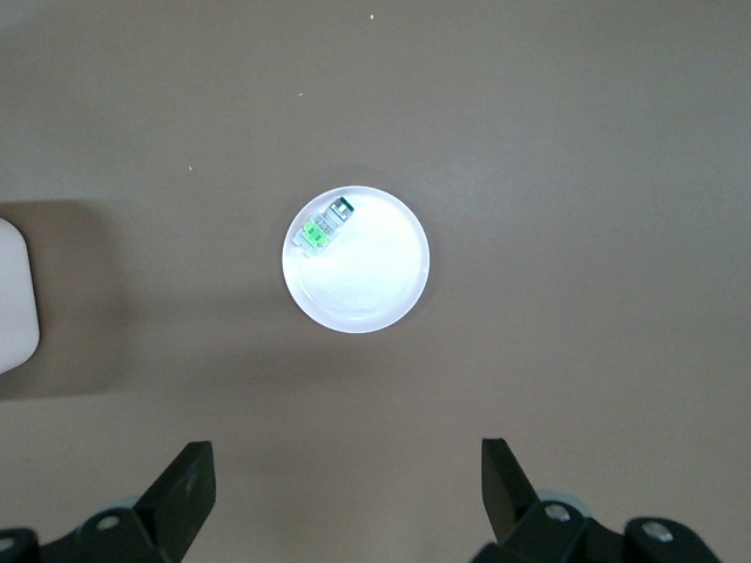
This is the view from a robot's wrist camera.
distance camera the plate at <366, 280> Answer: 23.0 inches
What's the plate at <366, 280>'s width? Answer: 7.2 inches
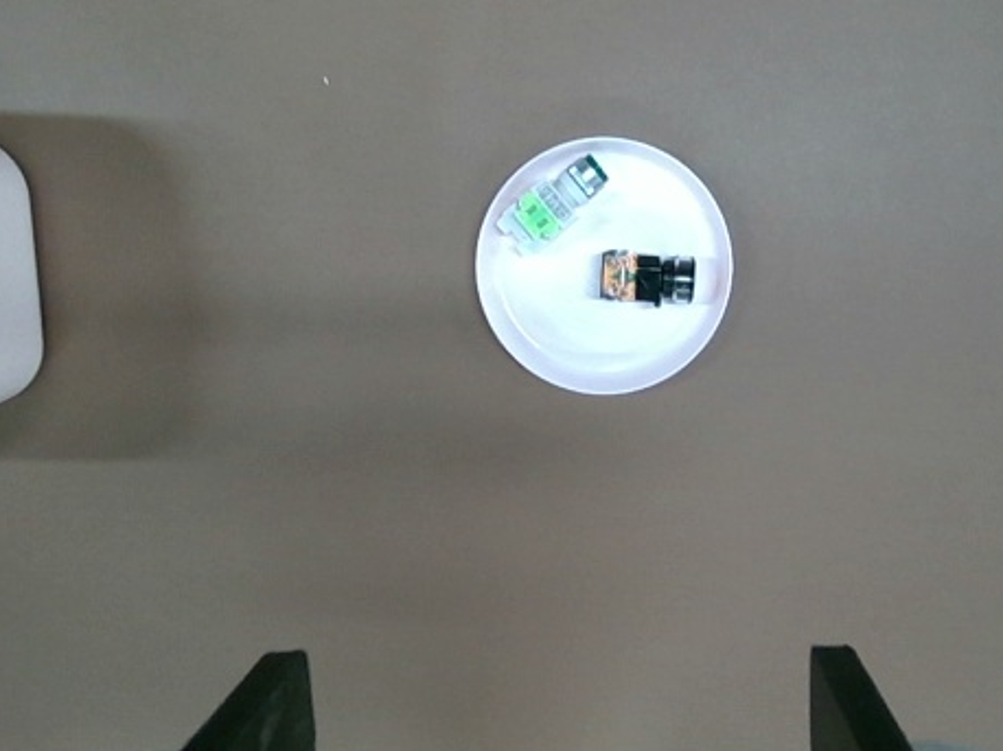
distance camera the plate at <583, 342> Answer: 25.0 inches
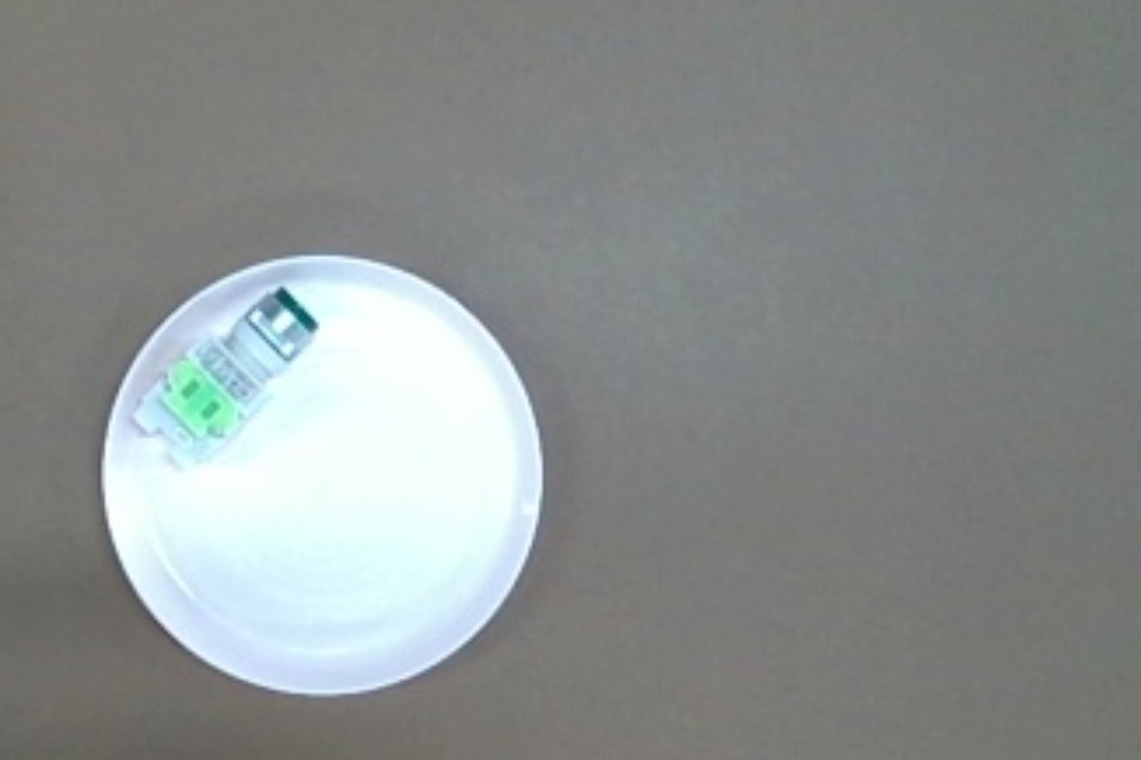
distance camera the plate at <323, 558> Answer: 23.1 inches
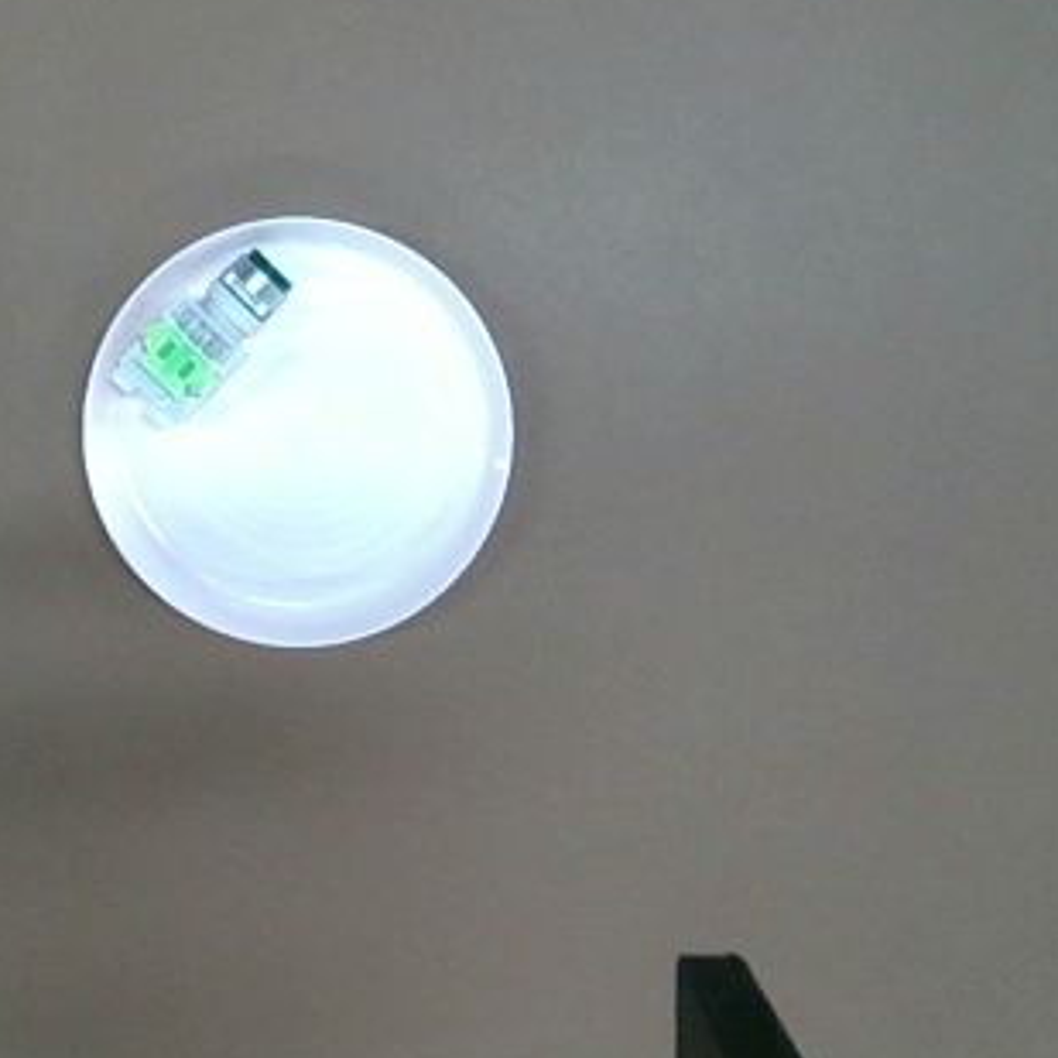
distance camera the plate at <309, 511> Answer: 23.1 inches
